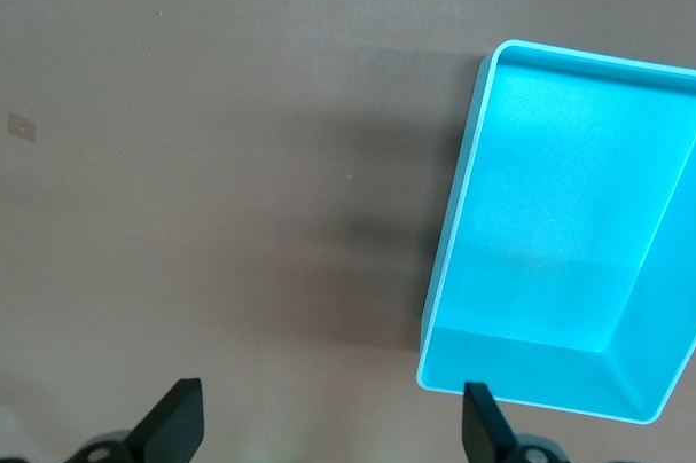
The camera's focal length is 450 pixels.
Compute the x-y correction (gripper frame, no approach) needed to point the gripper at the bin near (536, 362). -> Right 20.1 cm, then down 12.1 cm.
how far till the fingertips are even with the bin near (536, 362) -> About 30.9 cm.
